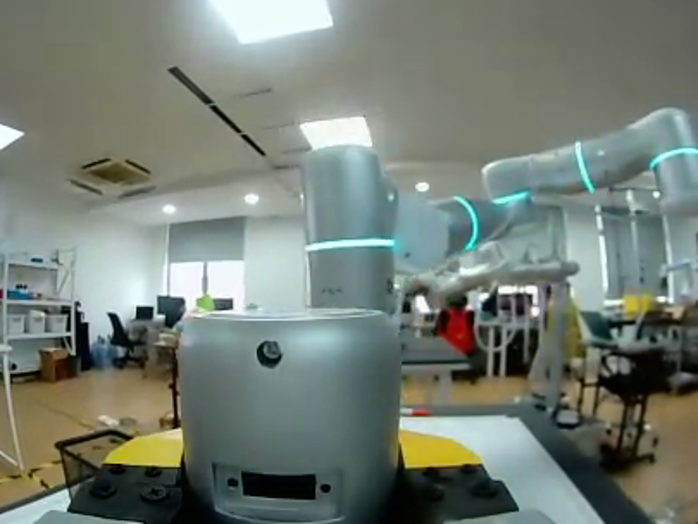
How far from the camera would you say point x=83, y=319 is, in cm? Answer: 426.7 centimetres
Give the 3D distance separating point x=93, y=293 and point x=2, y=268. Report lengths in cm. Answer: 166.5 centimetres
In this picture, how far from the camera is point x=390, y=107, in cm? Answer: 294.5 centimetres
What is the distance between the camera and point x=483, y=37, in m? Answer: 1.969 metres
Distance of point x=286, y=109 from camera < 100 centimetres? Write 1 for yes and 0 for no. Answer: 0
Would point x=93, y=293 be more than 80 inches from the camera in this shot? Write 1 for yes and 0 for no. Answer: 1
